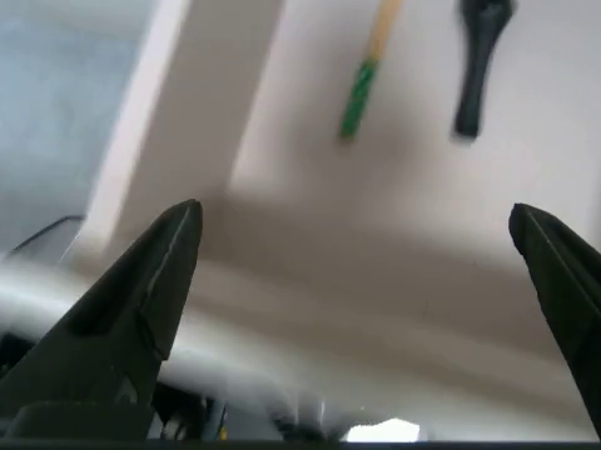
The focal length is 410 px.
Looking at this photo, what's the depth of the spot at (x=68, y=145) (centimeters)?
roughly 87.3 cm
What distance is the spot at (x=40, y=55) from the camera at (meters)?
roughly 0.919 m
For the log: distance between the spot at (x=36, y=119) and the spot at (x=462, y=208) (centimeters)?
roughly 91.0 cm
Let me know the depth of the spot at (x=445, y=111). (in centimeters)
roughly 35.9 cm
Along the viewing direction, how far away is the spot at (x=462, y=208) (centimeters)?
roughly 34.8 cm
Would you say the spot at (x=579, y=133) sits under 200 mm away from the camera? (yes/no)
no
